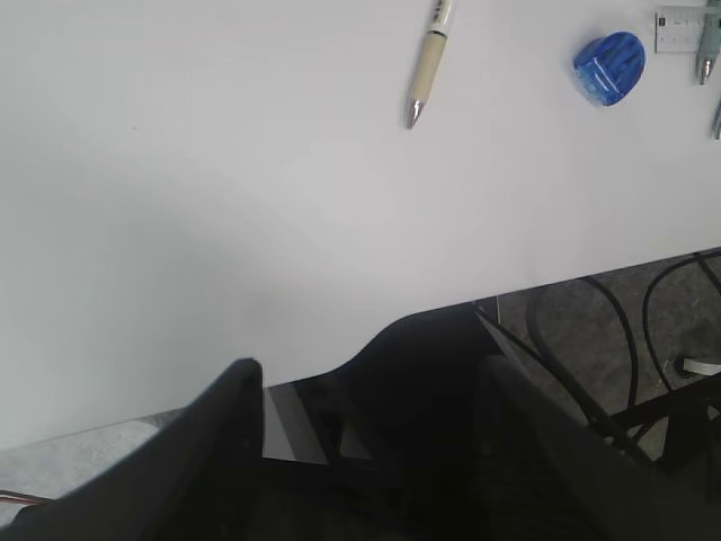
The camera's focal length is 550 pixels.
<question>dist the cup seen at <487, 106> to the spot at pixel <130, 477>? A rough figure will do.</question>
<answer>Can't see any cup.</answer>
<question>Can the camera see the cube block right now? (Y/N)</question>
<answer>N.</answer>
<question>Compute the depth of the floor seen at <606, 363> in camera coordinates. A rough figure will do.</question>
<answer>128 cm.</answer>
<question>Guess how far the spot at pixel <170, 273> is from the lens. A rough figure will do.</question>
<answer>30 cm.</answer>
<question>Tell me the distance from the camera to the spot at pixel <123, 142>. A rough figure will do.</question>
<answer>28 cm.</answer>
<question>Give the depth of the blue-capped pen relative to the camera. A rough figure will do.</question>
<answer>Blue-capped pen not found.</answer>
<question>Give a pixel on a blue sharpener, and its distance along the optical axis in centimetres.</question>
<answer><608, 68>, 34 cm</answer>
